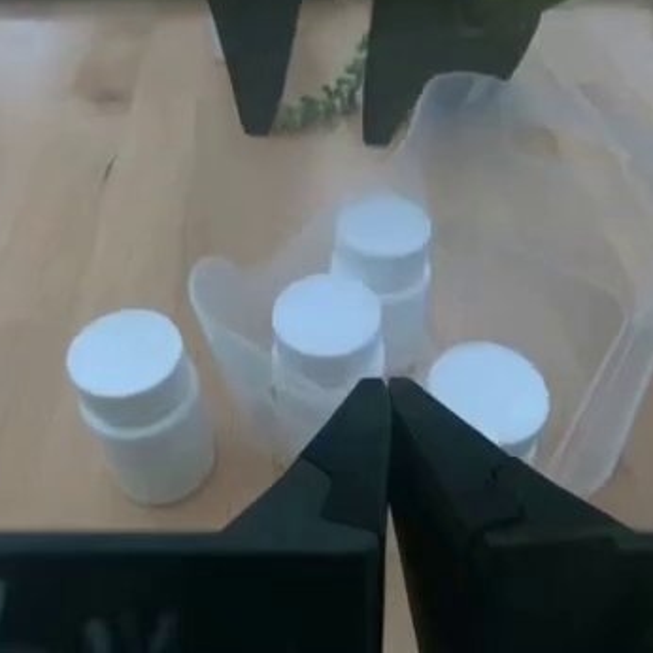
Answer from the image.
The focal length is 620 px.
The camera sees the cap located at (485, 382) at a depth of 0.183 meters.
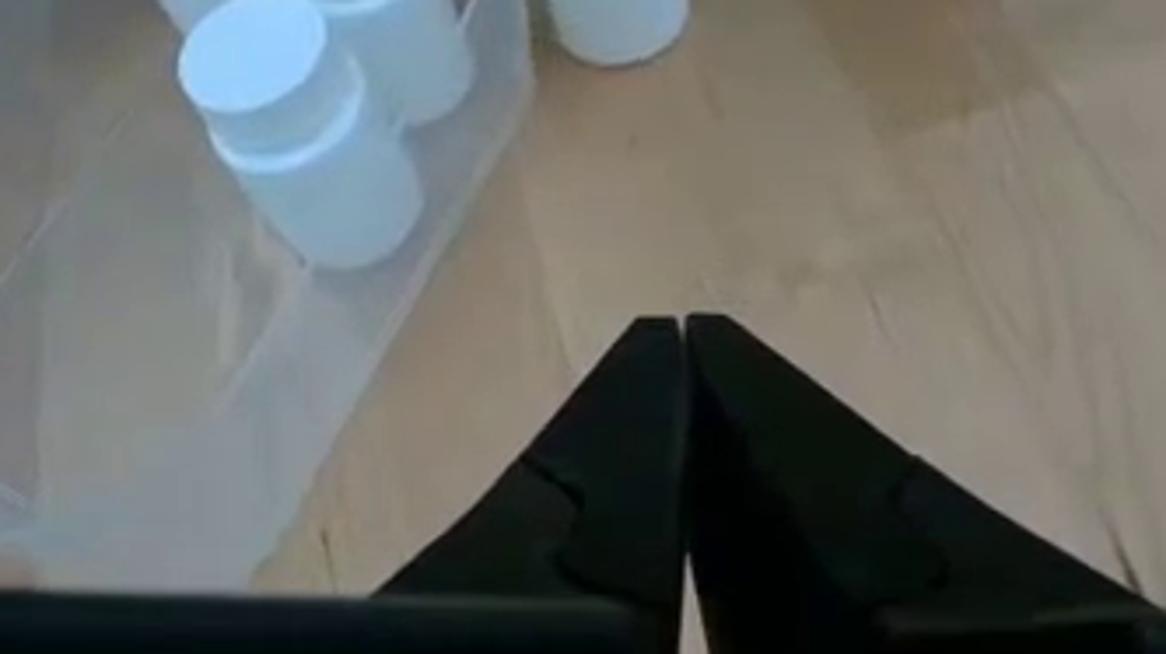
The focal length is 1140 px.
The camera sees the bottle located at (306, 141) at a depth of 0.257 meters.
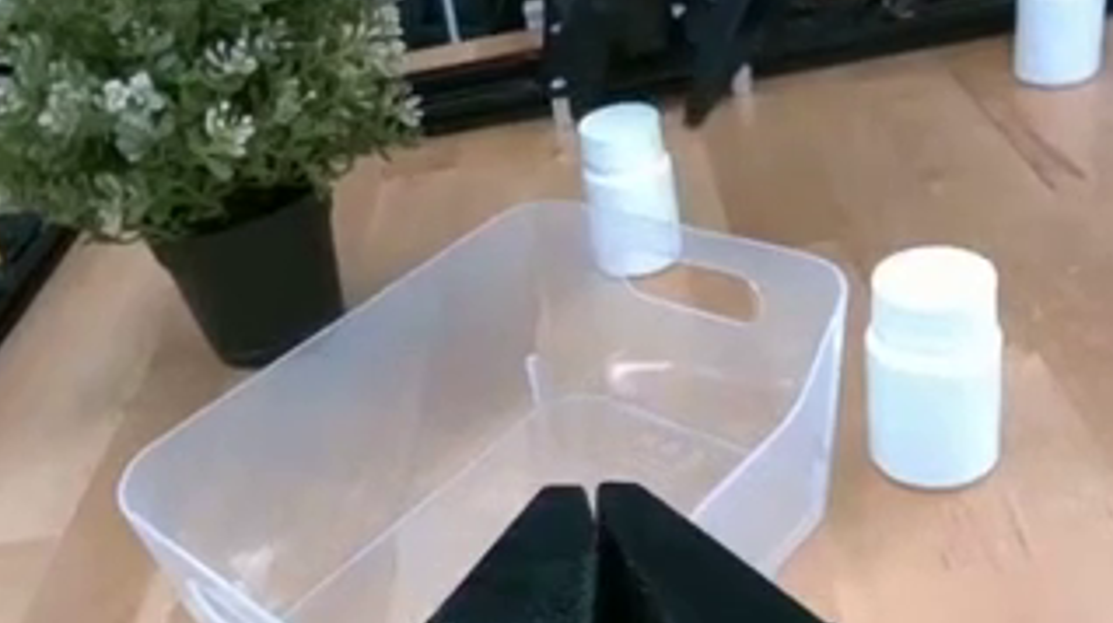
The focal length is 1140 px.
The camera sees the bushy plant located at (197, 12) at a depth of 0.414 meters.
